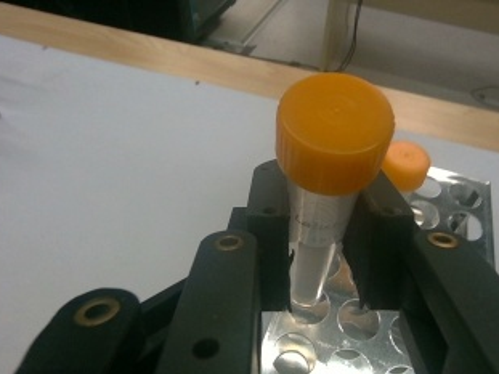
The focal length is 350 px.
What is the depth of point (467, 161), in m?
0.331
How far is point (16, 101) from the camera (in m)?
0.349
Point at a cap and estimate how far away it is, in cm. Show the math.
Pixel: (334, 114)
Edges: (335, 74), (335, 195)
Apparent span = 195 − 74 = 121 px
True span ≈ 2.2 cm
Depth = focal length × true span ÷ apparent span = 350 × 2.2 ÷ 121 = 6.4 cm
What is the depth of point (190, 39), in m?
1.562
